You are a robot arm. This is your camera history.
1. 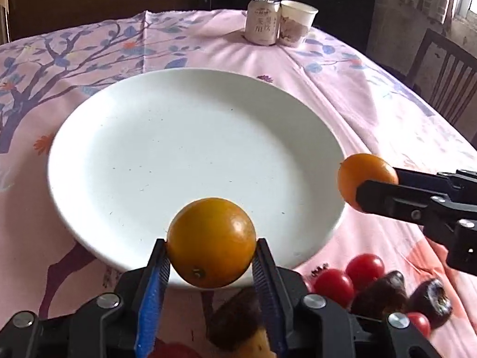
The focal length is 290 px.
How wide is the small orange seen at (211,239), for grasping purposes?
That'd be about 3.7 cm.

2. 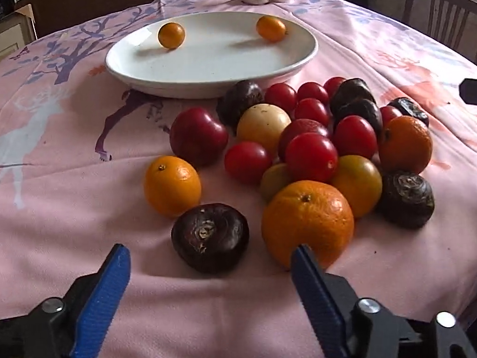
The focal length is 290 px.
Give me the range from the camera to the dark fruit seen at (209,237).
The dark fruit seen at (209,237) sits about 14.5 cm away.

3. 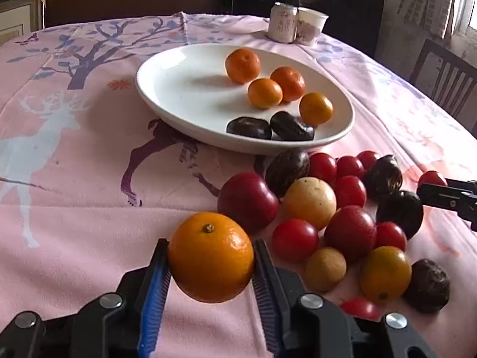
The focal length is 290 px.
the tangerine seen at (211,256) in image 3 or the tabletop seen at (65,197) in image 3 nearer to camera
the tangerine

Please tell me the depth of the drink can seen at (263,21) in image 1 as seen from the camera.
Maybe 46.9 cm.

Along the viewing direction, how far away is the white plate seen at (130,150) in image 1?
Estimated at 26.2 cm.

